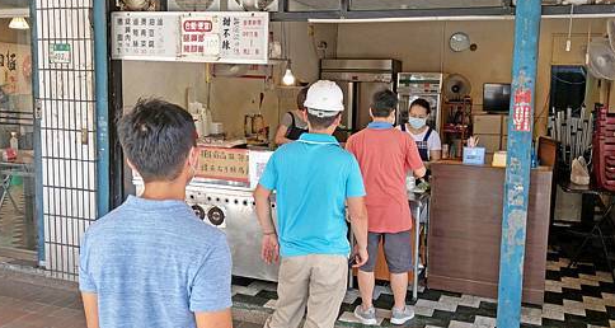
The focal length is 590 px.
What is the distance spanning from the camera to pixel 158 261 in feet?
5.11

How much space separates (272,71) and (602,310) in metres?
5.51

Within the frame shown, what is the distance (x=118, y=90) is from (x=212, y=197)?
3.87 ft

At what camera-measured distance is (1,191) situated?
6069 mm

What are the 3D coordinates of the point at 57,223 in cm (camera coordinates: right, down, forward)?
(-216, 51, 512)

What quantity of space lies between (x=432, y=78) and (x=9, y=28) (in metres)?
6.43

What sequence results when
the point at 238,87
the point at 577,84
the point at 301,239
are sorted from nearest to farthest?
1. the point at 301,239
2. the point at 238,87
3. the point at 577,84

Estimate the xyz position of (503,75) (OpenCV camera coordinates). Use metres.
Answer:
(3.42, -1.54, 10.10)

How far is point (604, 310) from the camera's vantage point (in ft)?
14.8

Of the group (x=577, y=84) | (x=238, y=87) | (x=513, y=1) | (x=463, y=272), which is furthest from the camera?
(x=577, y=84)

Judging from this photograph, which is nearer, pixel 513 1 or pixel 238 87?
pixel 513 1

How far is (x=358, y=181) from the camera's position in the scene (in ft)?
10.1

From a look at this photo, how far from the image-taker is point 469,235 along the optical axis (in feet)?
15.7

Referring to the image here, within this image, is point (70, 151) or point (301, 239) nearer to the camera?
point (301, 239)

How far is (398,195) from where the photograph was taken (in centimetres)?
410

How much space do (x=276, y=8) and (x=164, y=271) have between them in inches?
126

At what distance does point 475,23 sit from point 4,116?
761 cm

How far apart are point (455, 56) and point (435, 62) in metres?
0.37

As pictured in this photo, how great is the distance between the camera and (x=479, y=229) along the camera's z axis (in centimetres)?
473

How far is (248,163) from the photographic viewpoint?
4721mm

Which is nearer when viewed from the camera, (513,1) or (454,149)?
(513,1)

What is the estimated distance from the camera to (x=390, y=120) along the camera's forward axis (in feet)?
13.6

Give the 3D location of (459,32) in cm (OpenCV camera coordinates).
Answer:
(268, -232, 1025)
